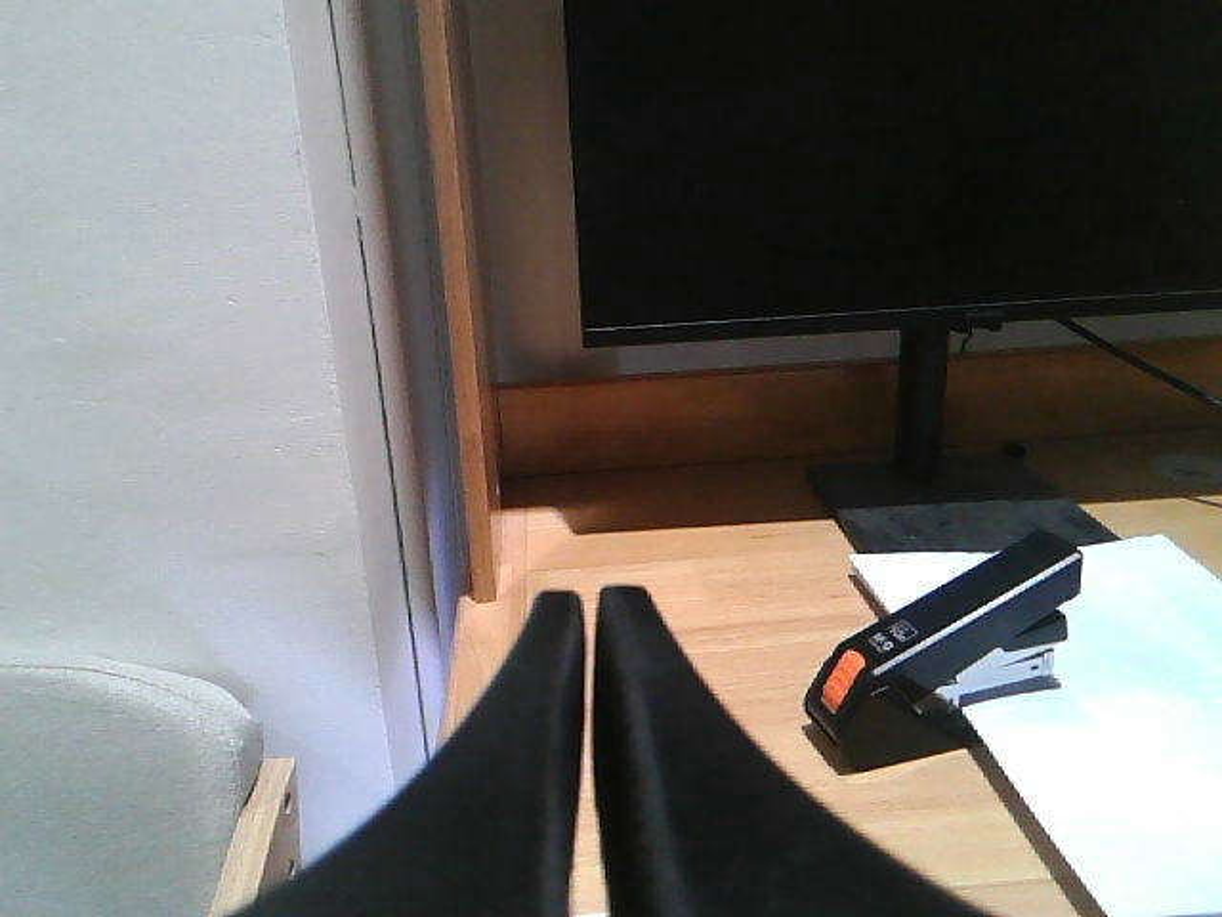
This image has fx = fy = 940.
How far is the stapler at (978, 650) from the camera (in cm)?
46.8
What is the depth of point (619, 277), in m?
0.620
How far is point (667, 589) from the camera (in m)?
0.633
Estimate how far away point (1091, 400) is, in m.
0.840
